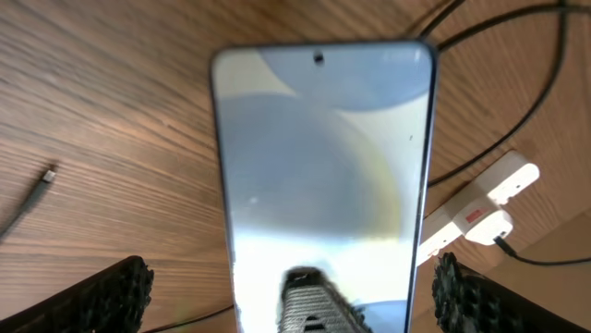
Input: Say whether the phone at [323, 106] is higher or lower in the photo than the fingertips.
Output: Higher.
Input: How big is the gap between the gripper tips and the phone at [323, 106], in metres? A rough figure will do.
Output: 0.05 m.
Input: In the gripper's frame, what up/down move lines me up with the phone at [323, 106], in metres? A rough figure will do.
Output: Up 0.05 m.
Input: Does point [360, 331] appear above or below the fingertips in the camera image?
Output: Below.
